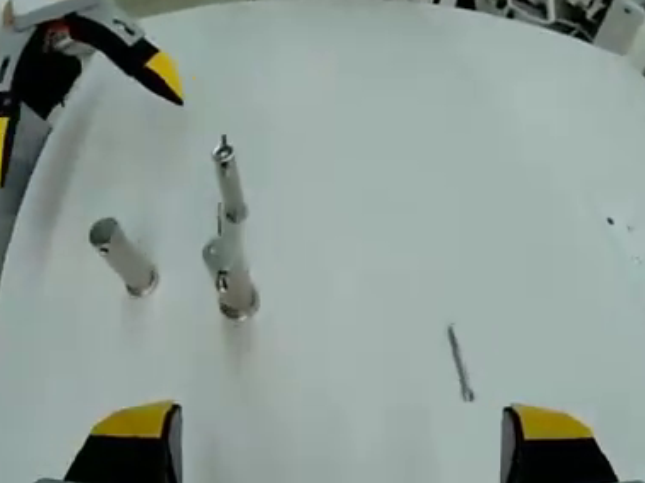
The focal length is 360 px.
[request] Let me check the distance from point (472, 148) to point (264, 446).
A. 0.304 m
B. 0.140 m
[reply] A.
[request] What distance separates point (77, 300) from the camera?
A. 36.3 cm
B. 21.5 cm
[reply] B.
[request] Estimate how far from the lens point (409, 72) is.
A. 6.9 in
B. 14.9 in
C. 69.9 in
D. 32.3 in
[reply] B.
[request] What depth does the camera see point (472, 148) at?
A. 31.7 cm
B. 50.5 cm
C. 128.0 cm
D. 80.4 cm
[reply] A.
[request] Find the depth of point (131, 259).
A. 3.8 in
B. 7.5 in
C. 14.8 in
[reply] B.
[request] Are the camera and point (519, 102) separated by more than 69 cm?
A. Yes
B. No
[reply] B.
